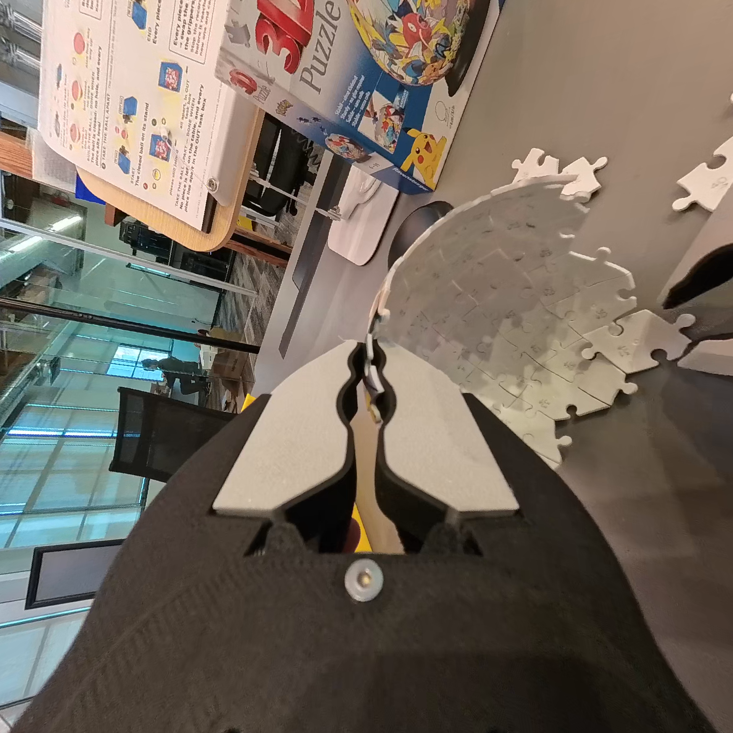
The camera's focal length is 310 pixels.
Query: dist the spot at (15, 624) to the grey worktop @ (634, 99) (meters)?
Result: Looks like 5.861 meters.
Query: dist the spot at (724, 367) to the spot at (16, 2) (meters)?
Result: Looks like 5.040 meters.
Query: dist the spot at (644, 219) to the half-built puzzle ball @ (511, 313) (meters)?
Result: Looks like 0.075 meters.
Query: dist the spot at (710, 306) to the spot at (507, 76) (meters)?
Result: Looks like 0.236 meters.
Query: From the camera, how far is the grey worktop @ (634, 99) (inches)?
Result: Estimated at 6.6 inches.
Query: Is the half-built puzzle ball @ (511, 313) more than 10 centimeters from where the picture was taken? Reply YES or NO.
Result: YES.
